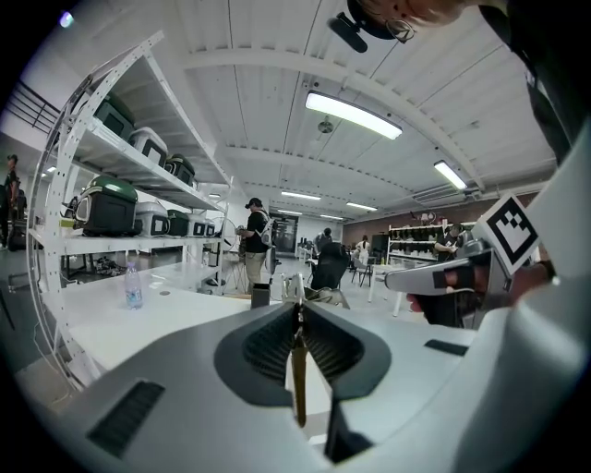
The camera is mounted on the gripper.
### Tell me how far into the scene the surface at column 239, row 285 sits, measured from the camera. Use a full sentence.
As far as I can tell, the surface at column 239, row 285 is 8.6 feet from the camera.

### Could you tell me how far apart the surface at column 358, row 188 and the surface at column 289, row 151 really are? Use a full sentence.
Taking depth into account, the surface at column 358, row 188 and the surface at column 289, row 151 are 7.5 feet apart.

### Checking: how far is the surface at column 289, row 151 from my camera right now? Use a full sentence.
Seen from the camera, the surface at column 289, row 151 lies at a depth of 8.1 feet.

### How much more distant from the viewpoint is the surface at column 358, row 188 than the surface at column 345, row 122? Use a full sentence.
The difference in camera distance, the surface at column 358, row 188 minus the surface at column 345, row 122, is 7.0 feet.

